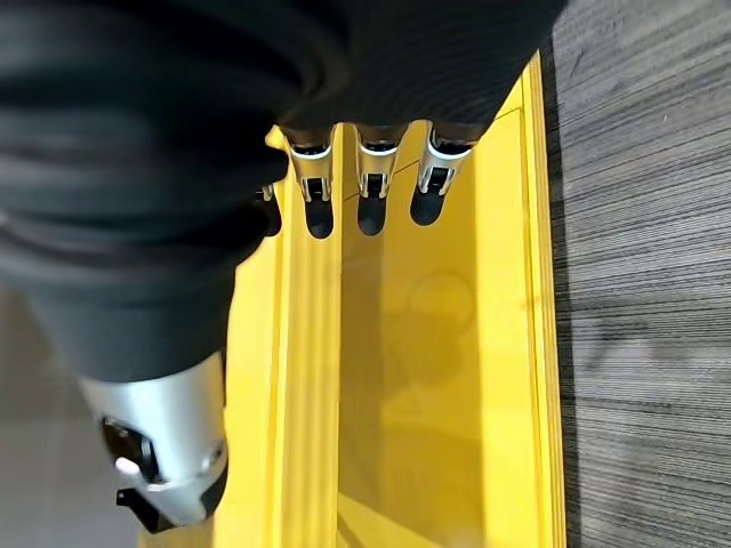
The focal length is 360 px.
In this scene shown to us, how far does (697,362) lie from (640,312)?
8.0 cm

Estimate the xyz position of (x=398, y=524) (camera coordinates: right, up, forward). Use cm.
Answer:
(7.0, -32.9, 51.0)

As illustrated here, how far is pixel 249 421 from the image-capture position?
23.1cm

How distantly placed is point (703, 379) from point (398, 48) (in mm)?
555

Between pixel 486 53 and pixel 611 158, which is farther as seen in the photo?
pixel 611 158

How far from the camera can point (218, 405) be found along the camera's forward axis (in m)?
0.074

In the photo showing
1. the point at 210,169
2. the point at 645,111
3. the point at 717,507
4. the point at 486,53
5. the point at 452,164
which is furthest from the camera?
the point at 645,111

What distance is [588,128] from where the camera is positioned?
20.41 inches

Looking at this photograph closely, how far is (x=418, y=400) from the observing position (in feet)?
1.618

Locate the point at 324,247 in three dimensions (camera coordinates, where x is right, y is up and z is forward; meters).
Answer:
(-0.014, 0.027, 0.217)

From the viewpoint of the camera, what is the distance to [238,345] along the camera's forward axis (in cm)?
25.5

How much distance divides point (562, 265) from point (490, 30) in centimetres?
54.2

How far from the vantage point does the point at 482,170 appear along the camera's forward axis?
439 millimetres

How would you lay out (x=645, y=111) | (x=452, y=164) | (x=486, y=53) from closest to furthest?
(x=486, y=53) → (x=452, y=164) → (x=645, y=111)

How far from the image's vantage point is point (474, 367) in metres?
0.436

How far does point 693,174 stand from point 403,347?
0.419 metres

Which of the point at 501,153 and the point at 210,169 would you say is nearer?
the point at 210,169

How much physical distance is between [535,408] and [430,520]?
21.4 cm

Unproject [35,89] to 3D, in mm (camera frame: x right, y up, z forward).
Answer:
(-34, 22, 39)

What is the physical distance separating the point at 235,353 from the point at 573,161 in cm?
54.4

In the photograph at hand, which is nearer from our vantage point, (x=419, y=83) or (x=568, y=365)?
(x=419, y=83)

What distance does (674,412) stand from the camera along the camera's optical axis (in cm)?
42.9

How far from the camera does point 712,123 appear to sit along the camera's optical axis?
42.5 cm
